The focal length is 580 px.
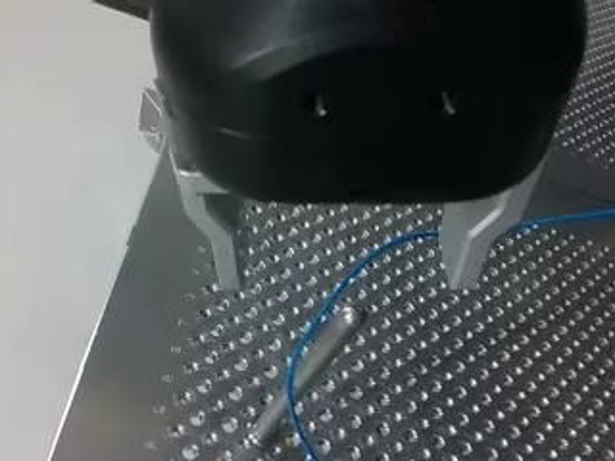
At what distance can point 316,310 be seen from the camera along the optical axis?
1.383ft

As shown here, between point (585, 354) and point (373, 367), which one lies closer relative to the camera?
point (373, 367)

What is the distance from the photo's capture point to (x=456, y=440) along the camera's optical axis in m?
0.395

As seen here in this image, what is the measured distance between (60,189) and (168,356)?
0.500 feet

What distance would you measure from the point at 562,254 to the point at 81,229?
1.369 feet

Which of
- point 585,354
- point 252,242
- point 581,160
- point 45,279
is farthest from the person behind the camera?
point 581,160

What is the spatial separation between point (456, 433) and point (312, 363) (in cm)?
18.5

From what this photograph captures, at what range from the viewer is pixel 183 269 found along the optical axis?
406 mm

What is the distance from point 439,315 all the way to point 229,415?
0.611 ft

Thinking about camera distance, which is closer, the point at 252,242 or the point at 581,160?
the point at 252,242

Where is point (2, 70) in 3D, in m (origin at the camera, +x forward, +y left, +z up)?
(0.482, 0.249, 0.131)

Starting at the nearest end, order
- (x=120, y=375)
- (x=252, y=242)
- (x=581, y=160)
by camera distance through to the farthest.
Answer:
1. (x=120, y=375)
2. (x=252, y=242)
3. (x=581, y=160)

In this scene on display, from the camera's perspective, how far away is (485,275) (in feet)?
1.626

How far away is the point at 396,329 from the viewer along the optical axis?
43.4 centimetres

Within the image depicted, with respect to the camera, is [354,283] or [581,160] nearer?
[354,283]

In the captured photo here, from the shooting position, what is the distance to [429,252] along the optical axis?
49.3cm

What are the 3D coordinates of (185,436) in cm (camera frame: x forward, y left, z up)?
(34.0, 7.2, -12.2)

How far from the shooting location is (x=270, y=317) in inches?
15.94

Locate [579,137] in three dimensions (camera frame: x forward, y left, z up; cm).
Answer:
(67.4, -31.0, 10.6)

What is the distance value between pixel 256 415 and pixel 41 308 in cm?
14.9

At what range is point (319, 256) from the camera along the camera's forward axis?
1.479ft

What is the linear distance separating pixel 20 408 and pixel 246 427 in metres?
0.129

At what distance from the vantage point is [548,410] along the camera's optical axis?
435 mm
